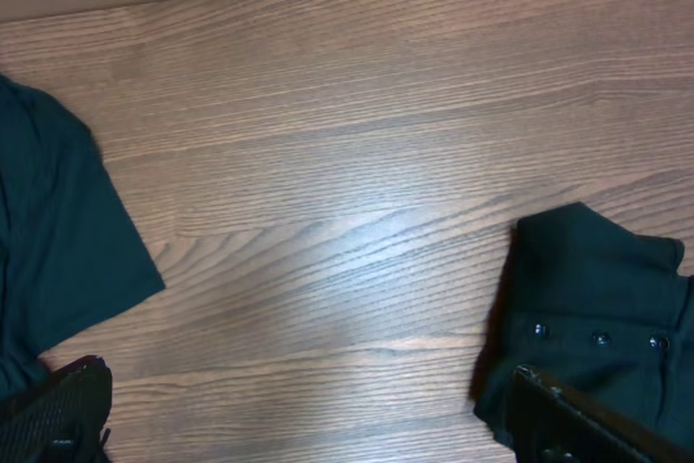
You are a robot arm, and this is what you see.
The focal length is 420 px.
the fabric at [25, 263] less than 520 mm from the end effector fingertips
yes
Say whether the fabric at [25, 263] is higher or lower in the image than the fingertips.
higher
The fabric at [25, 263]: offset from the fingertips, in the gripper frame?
left by 269 mm; down by 125 mm; forward by 265 mm
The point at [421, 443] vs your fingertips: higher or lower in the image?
lower
